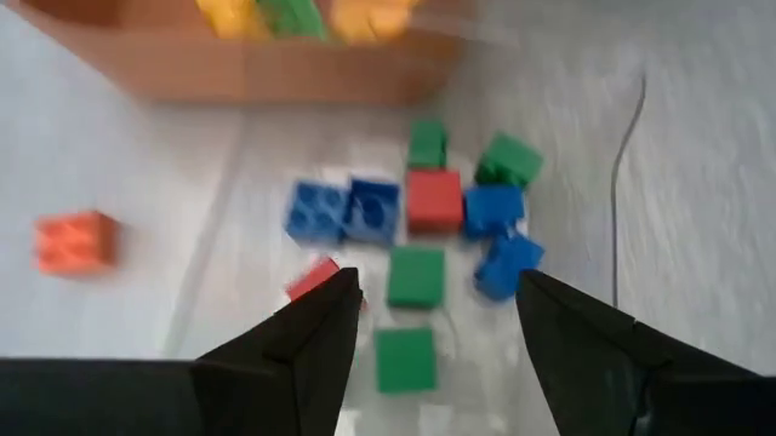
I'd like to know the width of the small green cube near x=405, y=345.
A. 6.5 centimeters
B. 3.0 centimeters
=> B
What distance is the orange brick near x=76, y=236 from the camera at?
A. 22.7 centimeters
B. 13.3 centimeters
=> A
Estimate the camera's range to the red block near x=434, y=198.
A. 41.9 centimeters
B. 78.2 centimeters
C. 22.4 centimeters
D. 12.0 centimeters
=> C
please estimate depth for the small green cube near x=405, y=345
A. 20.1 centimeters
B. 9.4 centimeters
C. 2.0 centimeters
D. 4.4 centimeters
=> A
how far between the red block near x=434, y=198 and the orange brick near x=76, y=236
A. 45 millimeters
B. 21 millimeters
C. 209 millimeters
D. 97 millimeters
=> C
